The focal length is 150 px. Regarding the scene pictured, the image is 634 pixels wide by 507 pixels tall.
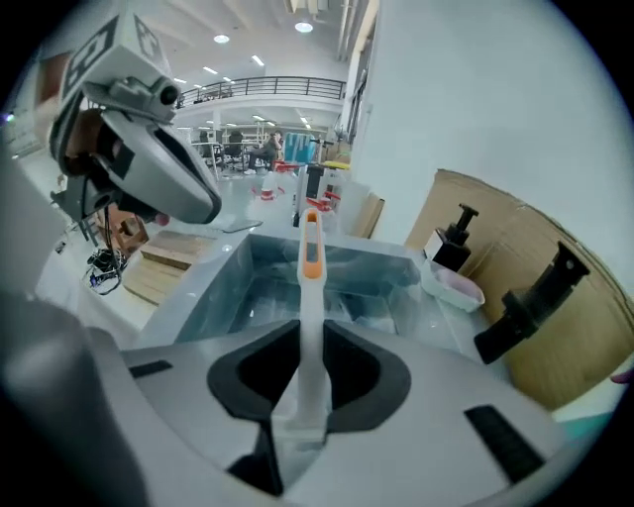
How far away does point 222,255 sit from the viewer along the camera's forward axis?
211 mm

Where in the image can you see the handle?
(309, 252)

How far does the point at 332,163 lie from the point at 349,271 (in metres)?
1.931

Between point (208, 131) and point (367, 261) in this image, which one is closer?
point (367, 261)

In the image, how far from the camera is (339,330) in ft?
0.296

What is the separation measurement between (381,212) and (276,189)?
0.630 metres

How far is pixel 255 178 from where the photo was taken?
2.743m

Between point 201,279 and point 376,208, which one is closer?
point 201,279

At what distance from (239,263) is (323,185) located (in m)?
1.001

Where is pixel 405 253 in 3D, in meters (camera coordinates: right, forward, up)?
(0.192, 0.298, -0.005)

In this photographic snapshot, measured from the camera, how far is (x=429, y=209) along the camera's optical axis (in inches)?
16.19

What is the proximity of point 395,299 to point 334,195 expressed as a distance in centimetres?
65.3

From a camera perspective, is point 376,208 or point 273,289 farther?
point 376,208

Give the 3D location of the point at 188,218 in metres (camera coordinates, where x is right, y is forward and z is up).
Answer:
(-0.087, 0.082, 0.022)

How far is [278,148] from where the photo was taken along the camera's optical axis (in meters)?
3.032

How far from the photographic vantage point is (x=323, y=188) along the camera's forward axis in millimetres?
1095

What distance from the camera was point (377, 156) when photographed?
3.028 feet

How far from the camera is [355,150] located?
1.586 metres
